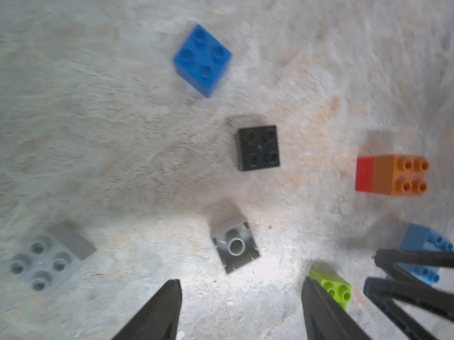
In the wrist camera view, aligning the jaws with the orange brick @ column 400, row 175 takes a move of one hundred twenty-four millimetres right and twenty-three millimetres up.
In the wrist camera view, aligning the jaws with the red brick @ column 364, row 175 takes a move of one hundred eleven millimetres right and twelve millimetres up.
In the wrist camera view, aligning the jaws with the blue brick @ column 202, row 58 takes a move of twenty-nine millimetres left and ninety-eight millimetres up.
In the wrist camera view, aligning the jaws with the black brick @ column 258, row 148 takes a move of twelve millimetres right and forty-two millimetres up.
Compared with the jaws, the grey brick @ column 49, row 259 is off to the left.
